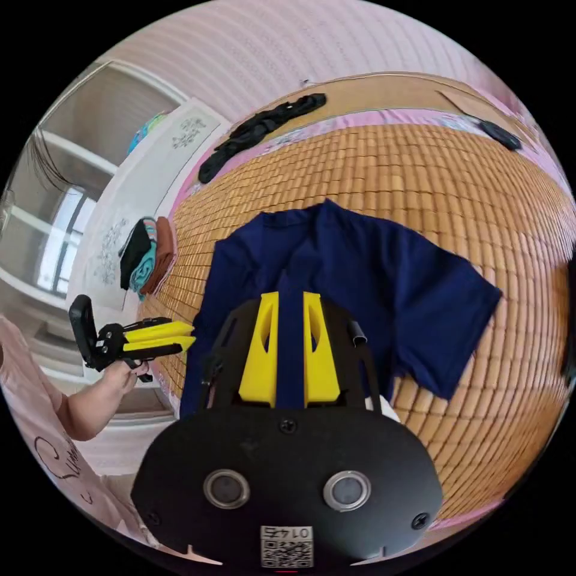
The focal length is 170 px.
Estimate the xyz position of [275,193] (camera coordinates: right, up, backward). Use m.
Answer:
(-0.029, 0.262, -0.396)

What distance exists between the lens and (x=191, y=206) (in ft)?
2.53

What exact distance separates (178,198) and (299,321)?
1366 millimetres

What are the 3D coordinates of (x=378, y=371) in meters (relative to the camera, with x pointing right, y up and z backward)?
(0.120, -0.099, -0.186)

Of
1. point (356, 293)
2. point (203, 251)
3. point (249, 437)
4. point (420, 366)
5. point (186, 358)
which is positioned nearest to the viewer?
point (249, 437)

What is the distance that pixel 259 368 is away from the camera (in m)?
0.07

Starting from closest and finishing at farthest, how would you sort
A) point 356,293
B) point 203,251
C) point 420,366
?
point 420,366 → point 356,293 → point 203,251

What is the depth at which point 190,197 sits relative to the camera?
86.0cm

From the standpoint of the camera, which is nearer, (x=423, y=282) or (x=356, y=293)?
(x=423, y=282)

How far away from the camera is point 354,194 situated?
0.891ft

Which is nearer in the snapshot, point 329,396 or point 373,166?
point 329,396

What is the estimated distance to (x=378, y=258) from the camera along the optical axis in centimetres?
21.6

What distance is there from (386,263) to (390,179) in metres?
0.19

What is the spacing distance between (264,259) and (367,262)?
198mm

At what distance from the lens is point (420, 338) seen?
160 millimetres

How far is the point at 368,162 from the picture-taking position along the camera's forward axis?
0.890ft

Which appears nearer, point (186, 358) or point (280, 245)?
point (280, 245)

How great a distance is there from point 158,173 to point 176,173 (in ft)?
0.47

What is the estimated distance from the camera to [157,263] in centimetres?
57.0

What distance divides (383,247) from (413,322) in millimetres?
111

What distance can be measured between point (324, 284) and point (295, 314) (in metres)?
0.07

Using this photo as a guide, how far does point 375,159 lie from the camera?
26.3 centimetres

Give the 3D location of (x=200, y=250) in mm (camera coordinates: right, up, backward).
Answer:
(-296, 149, -526)
